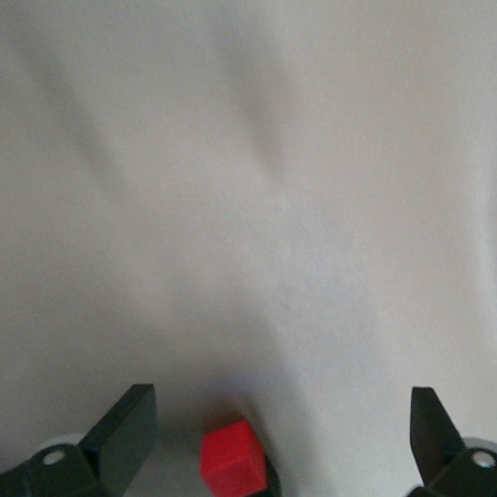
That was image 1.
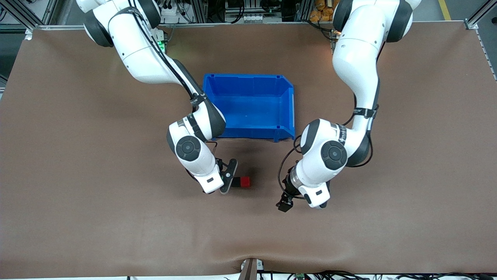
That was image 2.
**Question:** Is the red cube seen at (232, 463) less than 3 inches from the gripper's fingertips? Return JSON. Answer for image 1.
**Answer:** {"value": false}

